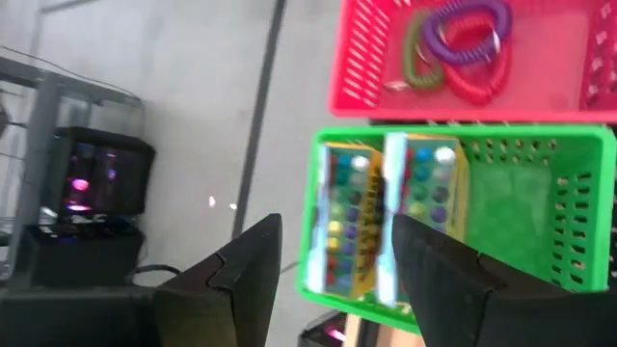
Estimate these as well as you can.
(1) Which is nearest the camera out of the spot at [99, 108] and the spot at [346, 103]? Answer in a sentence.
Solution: Of the two, the spot at [99, 108] and the spot at [346, 103], the one nearest the camera is the spot at [346, 103].
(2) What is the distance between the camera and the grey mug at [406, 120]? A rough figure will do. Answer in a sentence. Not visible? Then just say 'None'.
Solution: None
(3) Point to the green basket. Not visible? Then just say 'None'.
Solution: [525, 208]
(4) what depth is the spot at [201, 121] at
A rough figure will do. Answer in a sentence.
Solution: The spot at [201, 121] appears at a camera distance of 186 centimetres.
